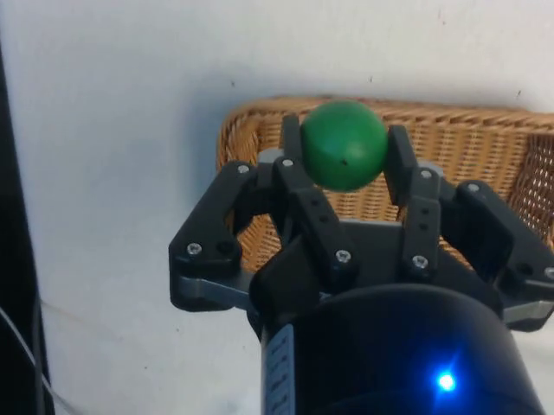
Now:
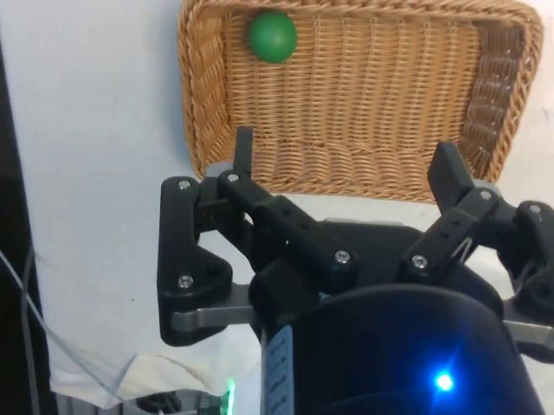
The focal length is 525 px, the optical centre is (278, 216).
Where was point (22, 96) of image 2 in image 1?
[37, 182]
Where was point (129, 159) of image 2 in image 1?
[150, 241]
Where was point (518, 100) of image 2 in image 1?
out of view
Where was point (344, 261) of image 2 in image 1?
moved
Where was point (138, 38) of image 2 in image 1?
[166, 129]
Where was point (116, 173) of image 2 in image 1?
[135, 253]
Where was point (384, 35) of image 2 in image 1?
[429, 131]
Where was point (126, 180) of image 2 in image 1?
[146, 260]
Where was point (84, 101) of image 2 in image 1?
[104, 187]
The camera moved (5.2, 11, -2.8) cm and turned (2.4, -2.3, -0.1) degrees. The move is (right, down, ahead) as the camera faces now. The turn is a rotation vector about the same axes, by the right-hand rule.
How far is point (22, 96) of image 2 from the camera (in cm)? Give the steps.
In image 1: (37, 182)
Lens distortion: small
Corrected for the turn = (37, 182) rotated by (-2.4, 2.3, 0.1) degrees = (63, 204)
Parallax in y = 204 − 96 = 108 px
Pixels from centre = 204 − 216 = -12 px
Depth = (focal length × move down − pixels from centre × move ahead) / parallax = (525 × 11 − (-12) × (-2.8)) / 108 = (5775 − 33.6) / 108 = 5741.4 / 108 = 53.2 cm
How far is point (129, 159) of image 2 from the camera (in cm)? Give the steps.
In image 1: (150, 241)
Lens distortion: small
Corrected for the turn = (150, 241) rotated by (-2.4, 2.3, 0.1) degrees = (172, 263)
Parallax in y = 263 − 159 = 104 px
Pixels from centre = 263 − 216 = 47 px
Depth = (focal length × move down − pixels from centre × move ahead) / parallax = (525 × 11 − 47 × (-2.8)) / 104 = (5775 − (-131.6)) / 104 = 5906.6 / 104 = 56.8 cm
